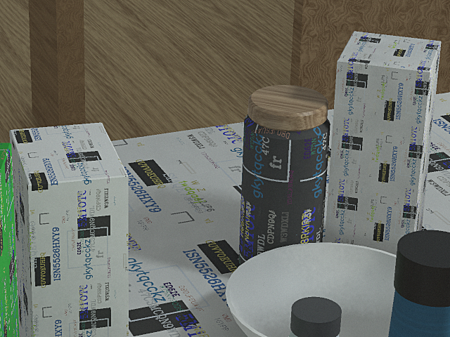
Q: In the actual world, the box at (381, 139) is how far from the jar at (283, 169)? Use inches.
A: 3.1
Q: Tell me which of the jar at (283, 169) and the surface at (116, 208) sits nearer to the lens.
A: surface at (116, 208)
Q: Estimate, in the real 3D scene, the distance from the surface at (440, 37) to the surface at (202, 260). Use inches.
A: 79.6
